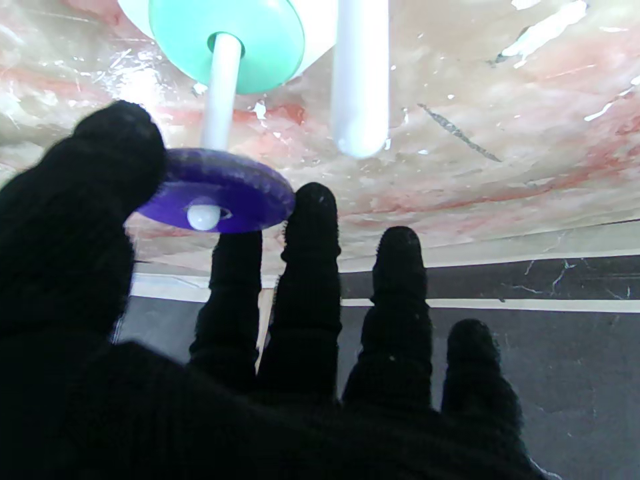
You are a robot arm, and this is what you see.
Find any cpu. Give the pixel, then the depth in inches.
not in this picture
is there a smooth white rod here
yes
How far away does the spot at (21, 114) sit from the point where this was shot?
9.0 inches
